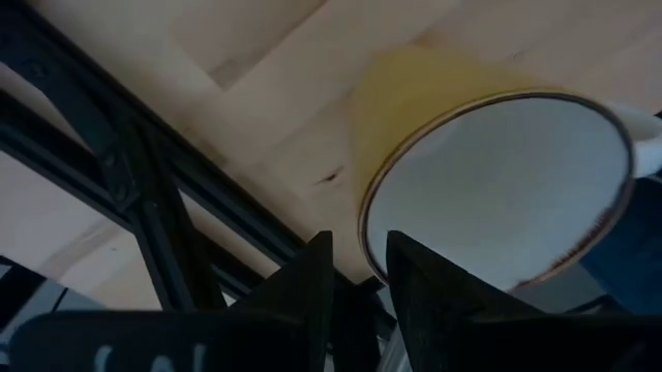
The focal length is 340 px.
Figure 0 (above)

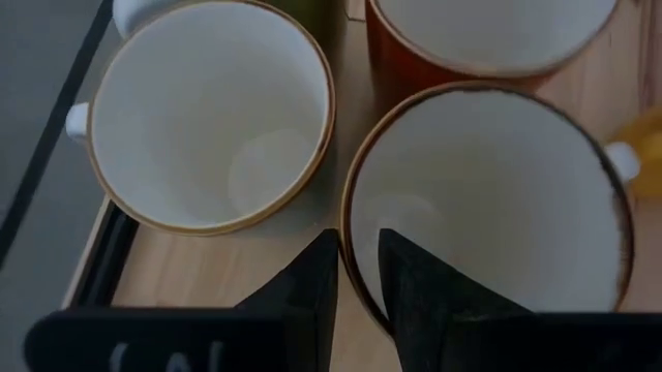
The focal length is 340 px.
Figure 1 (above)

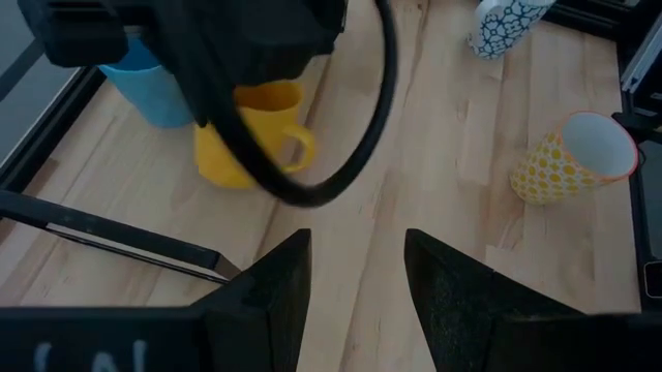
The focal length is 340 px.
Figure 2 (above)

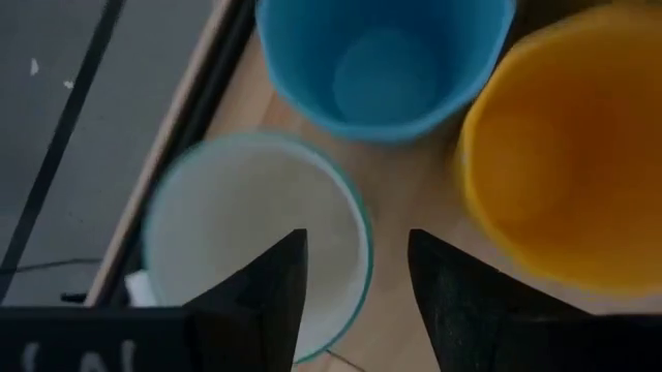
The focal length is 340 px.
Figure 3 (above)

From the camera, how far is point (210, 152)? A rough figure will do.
118 mm
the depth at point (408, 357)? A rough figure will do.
208 mm
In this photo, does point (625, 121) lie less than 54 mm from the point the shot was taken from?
no
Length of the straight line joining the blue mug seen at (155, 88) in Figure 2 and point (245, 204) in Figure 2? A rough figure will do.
135 mm
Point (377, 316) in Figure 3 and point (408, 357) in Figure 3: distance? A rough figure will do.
31 mm
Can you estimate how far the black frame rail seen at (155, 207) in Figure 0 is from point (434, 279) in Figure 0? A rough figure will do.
154 mm
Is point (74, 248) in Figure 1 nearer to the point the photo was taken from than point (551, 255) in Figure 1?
no
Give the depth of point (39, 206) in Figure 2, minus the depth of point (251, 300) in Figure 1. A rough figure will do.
126 mm
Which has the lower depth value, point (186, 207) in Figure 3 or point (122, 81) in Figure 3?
point (186, 207) in Figure 3
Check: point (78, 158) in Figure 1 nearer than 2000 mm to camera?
yes
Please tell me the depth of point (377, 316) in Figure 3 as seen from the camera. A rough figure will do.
211 mm
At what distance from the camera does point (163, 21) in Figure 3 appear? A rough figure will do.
1142 mm
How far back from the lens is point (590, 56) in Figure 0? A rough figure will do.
209 mm
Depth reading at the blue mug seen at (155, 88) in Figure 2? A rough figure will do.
302 mm
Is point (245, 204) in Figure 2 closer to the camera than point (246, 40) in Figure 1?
no
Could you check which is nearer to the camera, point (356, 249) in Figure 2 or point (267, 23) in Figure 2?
point (267, 23) in Figure 2
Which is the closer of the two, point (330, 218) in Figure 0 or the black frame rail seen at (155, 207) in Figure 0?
the black frame rail seen at (155, 207) in Figure 0
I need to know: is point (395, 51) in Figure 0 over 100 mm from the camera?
yes
